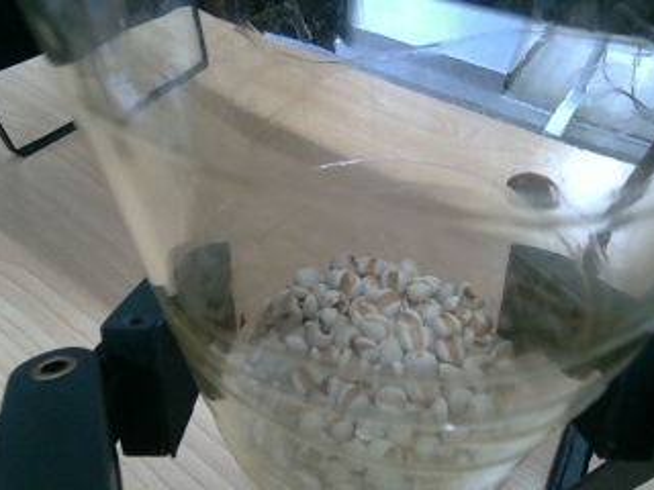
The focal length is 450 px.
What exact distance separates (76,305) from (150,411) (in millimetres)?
248

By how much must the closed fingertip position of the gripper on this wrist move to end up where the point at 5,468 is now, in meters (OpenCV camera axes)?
(-0.043, 0.018, -0.065)

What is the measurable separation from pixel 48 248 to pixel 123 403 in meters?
0.294

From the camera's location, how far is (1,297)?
0.285m

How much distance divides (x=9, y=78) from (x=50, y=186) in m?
0.208

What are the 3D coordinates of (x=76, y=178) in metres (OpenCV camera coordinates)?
(-0.207, -0.055, 0.365)

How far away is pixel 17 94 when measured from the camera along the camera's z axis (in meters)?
0.450

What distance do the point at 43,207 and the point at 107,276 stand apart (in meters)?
0.097

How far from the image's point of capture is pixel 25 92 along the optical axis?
45.2 centimetres

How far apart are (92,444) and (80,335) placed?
25.2 cm

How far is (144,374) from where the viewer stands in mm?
72

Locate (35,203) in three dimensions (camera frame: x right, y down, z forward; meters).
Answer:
(-0.227, -0.033, 0.344)

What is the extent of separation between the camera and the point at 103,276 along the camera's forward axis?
0.299m

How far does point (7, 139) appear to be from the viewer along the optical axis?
36.4 centimetres

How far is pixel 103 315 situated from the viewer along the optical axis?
27.9 centimetres

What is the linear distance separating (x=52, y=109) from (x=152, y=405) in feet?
1.515

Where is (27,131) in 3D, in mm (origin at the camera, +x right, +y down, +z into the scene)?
(-277, -105, 408)

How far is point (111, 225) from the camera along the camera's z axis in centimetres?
33.0

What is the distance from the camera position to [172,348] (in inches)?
2.96
